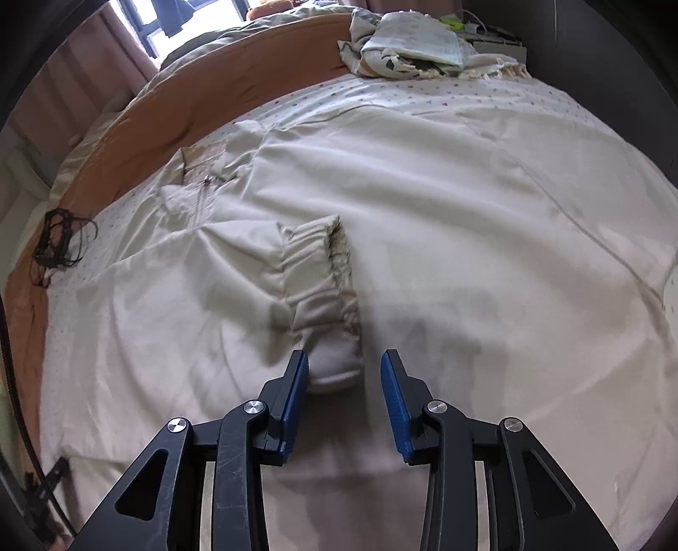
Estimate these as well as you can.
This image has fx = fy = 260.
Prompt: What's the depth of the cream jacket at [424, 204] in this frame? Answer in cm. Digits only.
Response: 17.6

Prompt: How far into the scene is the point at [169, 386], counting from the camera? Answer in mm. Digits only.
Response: 156

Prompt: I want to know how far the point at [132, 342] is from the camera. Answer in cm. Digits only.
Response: 18.5

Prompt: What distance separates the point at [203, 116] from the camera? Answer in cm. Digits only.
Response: 39.3

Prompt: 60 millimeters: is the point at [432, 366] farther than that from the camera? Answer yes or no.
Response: yes

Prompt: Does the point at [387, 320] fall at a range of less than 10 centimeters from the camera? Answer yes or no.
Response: no

